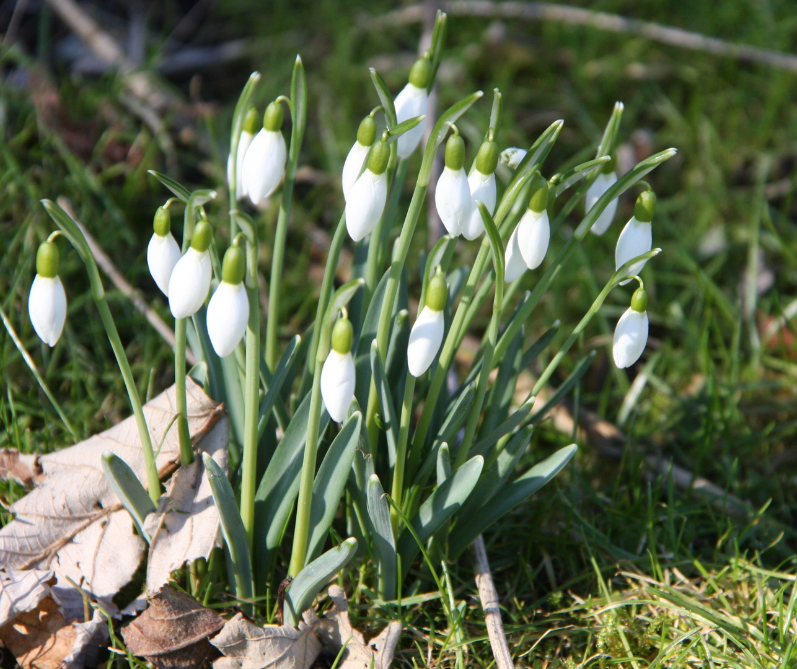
Input: Depth of the dry brown leaf seen at 186,515 from the viewer (centimeters)? Use a full sentence.
Output: The distance from the camera to the dry brown leaf seen at 186,515 is 30.8 cm.
Input: Say whether the clump of snowdrops seen at 369,337 sits closer to the lens than the surface at 287,324 does.
Output: yep
Input: i need the depth for the green flower stem seen at 250,401
Give it in centimeters. Use a full sentence.
Output: The distance from the camera to the green flower stem seen at 250,401 comes out to 28.3 cm.
Input: Can you tell me whether the surface at 685,423 or the surface at 227,298 is closer to the camera? Use a full sentence.
Output: Comparing how far the surface at 685,423 and the surface at 227,298 are from the camera, the nearer is the surface at 227,298.
